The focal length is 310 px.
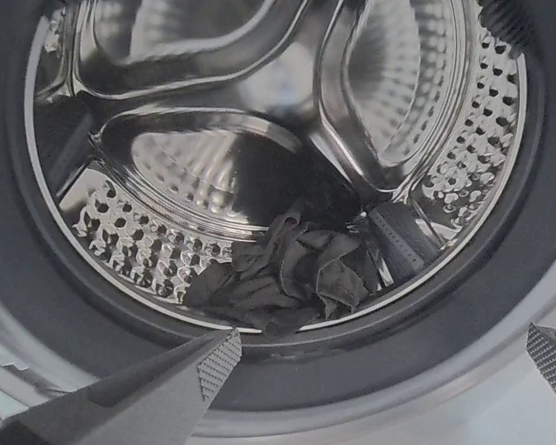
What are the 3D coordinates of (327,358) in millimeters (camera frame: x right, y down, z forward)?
(36, 115, 250)

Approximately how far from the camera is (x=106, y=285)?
0.679 feet

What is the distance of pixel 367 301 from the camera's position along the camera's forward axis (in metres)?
0.274

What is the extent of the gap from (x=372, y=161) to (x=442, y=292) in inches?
9.27

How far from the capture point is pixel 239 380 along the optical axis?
232 mm

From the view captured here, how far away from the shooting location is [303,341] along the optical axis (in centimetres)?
26.4

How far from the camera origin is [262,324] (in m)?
0.273

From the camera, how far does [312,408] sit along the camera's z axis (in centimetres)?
22.0

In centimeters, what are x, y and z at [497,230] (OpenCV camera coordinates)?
(15.4, 1.0, 18.3)

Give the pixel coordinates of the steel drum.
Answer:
[282, 78]

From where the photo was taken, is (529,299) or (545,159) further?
(529,299)

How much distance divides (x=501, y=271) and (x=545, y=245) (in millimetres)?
44

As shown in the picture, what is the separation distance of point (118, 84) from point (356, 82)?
28.9 cm

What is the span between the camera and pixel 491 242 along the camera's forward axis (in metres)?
0.189

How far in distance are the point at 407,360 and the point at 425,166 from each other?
283mm

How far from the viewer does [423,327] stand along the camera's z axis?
229 millimetres

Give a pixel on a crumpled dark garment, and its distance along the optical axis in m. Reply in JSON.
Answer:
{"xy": [290, 274], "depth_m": 0.309}

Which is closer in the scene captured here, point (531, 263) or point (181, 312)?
point (531, 263)

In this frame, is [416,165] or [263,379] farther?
[416,165]
